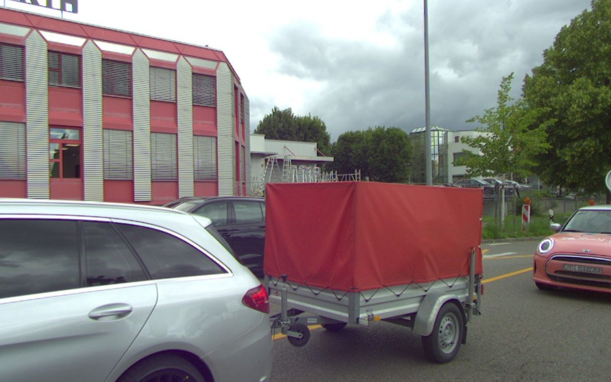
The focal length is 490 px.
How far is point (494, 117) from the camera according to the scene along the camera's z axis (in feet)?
69.0

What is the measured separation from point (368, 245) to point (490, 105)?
18.3 m

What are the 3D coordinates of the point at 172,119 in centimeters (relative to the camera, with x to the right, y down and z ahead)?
(-593, -305, 2146)

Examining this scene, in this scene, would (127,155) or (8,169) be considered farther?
(127,155)

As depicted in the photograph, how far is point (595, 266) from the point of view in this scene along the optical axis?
26.5ft

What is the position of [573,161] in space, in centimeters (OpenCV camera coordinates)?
(1302, -139, 2651)

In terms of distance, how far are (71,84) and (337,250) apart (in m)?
17.4

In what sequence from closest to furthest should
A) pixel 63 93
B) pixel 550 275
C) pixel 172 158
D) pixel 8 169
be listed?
pixel 550 275
pixel 8 169
pixel 63 93
pixel 172 158

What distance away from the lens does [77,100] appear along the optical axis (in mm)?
18526

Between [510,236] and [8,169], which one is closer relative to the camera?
[8,169]

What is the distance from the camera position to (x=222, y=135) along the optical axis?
2312cm

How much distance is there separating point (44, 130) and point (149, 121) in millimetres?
4389

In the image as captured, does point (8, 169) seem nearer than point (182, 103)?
Yes

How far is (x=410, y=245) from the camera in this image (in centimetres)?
459

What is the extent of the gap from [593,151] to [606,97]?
2.39m

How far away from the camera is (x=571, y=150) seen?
25508 millimetres

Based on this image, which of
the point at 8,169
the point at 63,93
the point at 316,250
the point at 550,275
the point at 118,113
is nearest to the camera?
the point at 316,250

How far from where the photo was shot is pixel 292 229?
4.73 m

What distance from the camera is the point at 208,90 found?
22.8 meters

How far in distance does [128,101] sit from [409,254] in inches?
711

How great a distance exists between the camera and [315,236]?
178 inches

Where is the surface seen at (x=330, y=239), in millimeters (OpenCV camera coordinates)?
(204, 410, 4369)

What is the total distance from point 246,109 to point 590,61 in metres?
17.5
